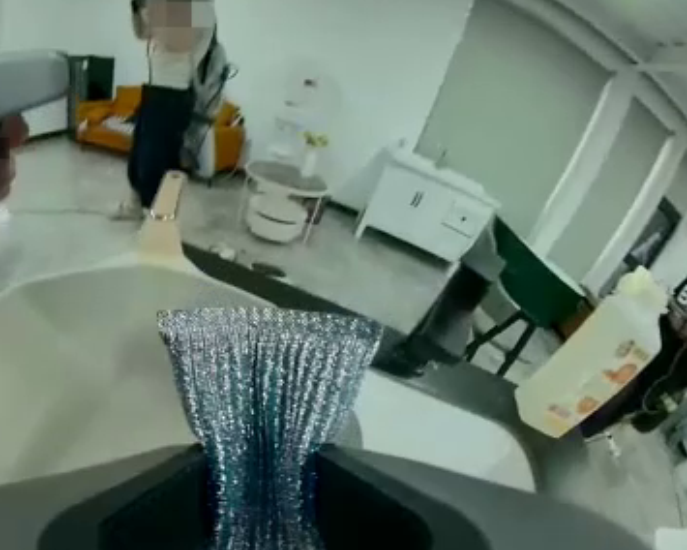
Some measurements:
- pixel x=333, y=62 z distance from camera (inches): 89.7
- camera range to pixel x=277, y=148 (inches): 98.8
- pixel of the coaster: no coaster visible
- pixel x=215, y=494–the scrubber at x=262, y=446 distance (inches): 1.0
